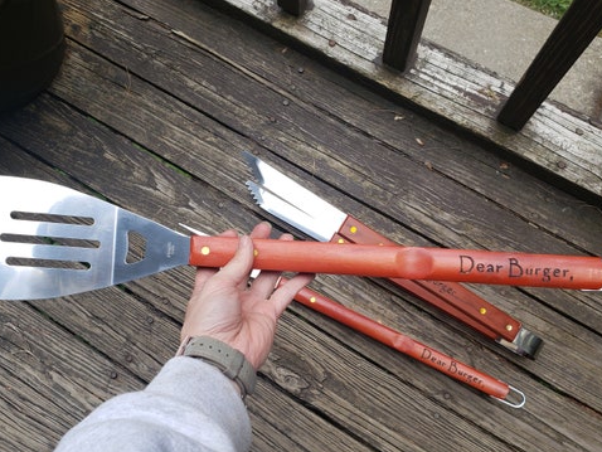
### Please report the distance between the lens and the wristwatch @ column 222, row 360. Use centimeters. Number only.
53.0

